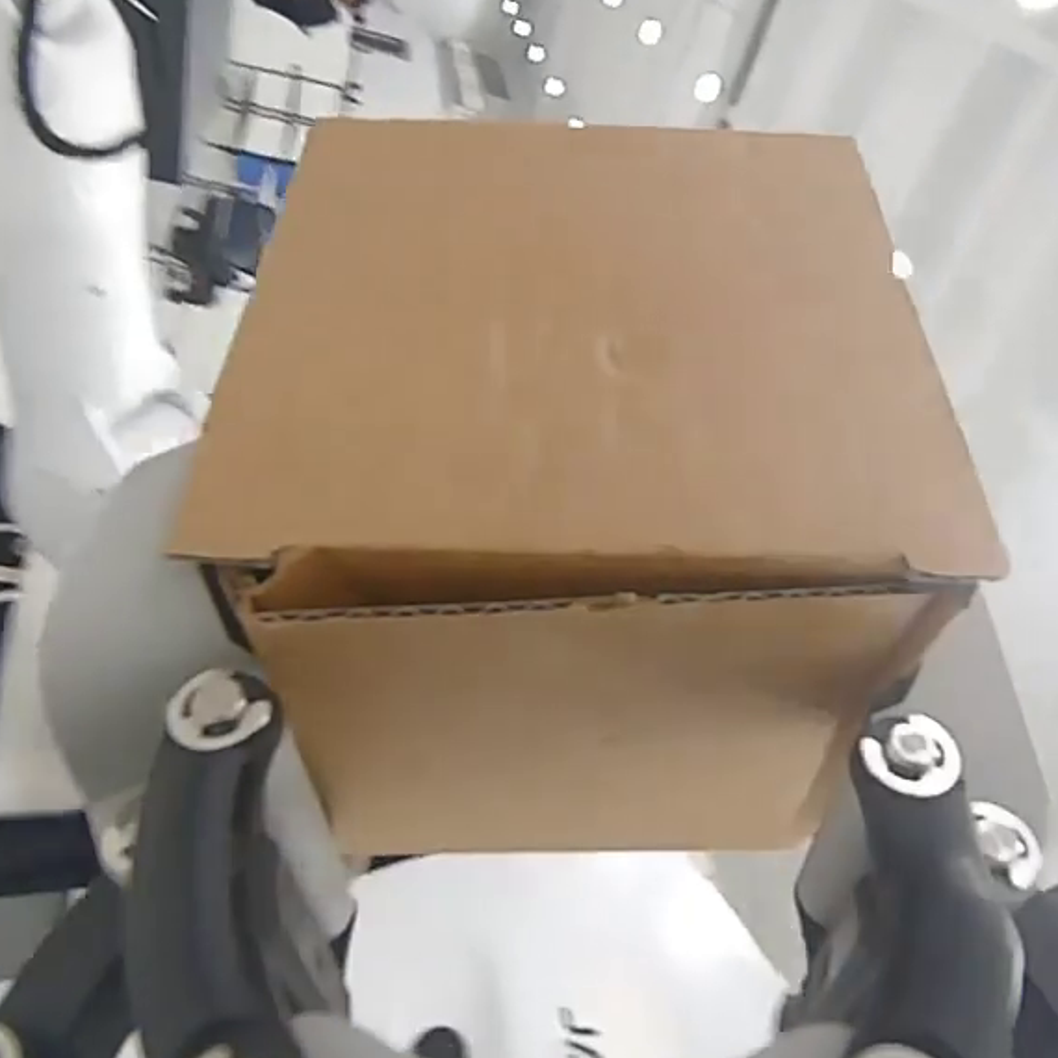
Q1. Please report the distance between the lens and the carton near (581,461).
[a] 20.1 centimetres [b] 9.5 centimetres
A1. b

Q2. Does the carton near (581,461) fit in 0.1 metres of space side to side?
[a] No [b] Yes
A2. b

